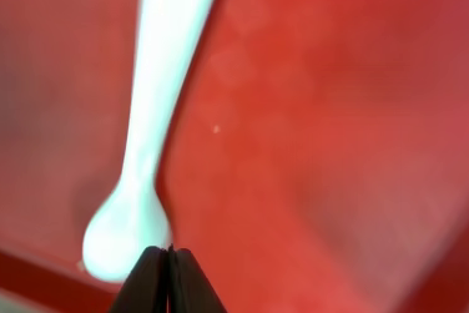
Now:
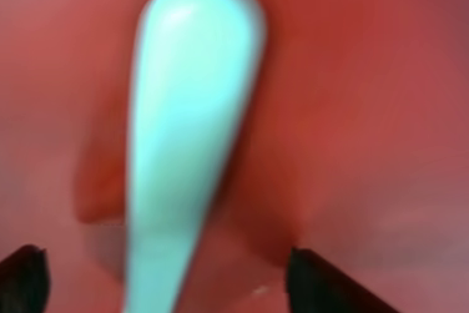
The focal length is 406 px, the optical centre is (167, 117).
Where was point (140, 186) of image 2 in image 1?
[144, 23]
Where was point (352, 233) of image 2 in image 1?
[293, 86]
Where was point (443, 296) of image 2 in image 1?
[353, 148]
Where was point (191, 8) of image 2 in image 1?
out of view
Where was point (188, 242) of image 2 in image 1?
[173, 77]
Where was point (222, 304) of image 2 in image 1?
[190, 139]
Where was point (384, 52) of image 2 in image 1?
out of view
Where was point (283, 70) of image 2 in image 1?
out of view
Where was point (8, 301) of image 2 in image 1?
on the gripper
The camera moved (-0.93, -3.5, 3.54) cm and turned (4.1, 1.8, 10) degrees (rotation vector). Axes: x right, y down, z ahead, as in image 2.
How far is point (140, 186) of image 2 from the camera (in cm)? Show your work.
Match in image 1: (144, 23)
Lens distortion: small
Without the rotation = (144, 23) rotated by (-4.1, -1.8, -10) degrees = (118, 59)
Parallax in y = 59 - 186 = -127 px
Pixels from centre = 59 - 117 = -58 px
Depth = (focal length * move down - pixels from centre * move ahead) / parallax = (406 * (-3.5) - (-58) * 3.54) / (-127) = (-1421 - (-205.32)) / (-127) = -1215.68 / (-127) = 9.6 cm
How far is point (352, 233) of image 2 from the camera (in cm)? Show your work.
Match in image 1: (293, 86)
Lens distortion: small
Without the rotation = (293, 86) rotated by (-4.1, -1.8, -10) degrees = (274, 95)
Parallax in y = 95 - 233 = -138 px
Pixels from centre = 95 - 117 = -22 px
Depth = (focal length * move down - pixels from centre * move ahead) / parallax = (406 * (-3.5) - (-22) * 3.54) / (-138) = (-1421 - (-77.88)) / (-138) = -1343.12 / (-138) = 9.7 cm
